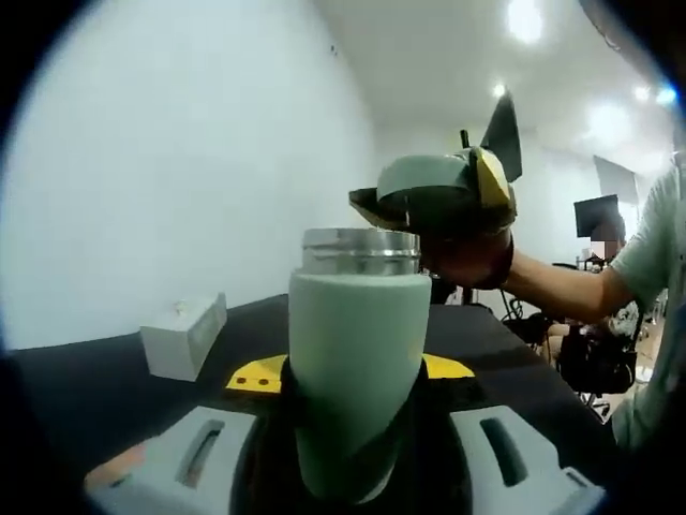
From this vantage point, how far off is the point at x=178, y=351 in centimeters? Just the number.
Answer:
18.0
farther from camera: the point at x=443, y=327 than the point at x=491, y=132? (Y/N)
Answer:
N
Tell me which of the point at x=345, y=289 and the point at x=480, y=339 sits nearer to the lens.
Answer:
point at x=345, y=289
